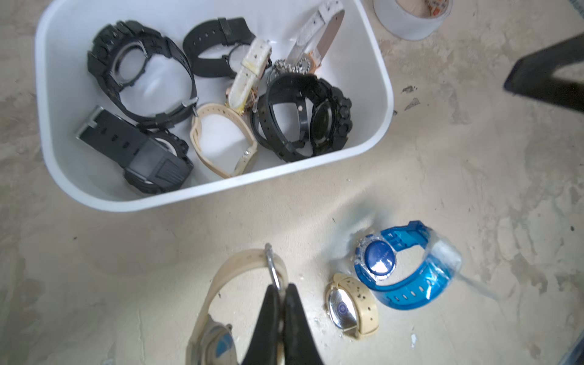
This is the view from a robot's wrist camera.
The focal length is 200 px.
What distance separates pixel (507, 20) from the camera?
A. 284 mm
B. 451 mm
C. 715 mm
A.

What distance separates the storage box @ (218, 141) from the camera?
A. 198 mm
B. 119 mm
A.

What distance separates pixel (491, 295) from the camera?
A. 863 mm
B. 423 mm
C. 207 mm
C.

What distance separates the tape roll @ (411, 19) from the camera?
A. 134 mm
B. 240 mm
B.

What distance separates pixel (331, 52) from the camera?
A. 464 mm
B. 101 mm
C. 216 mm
C.

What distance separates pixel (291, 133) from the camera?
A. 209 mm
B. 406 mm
A.

